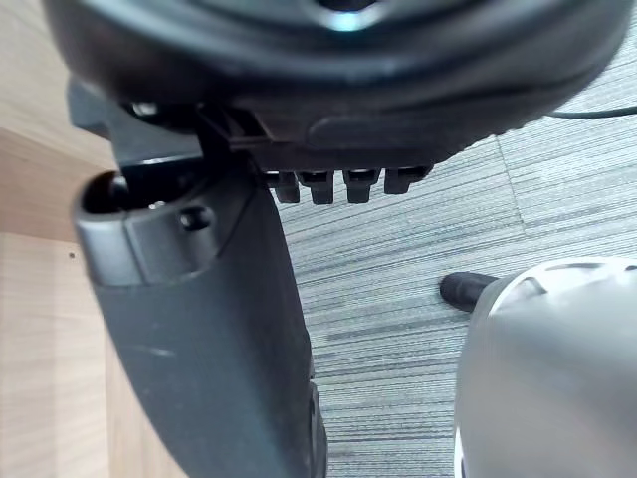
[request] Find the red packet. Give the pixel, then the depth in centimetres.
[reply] Not in this picture
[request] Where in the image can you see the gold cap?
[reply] No gold cap visible
[request] Locate the carpet floor and estimate the distance from the camera (centimetres).
[reply] (398, 278), 59 centimeters
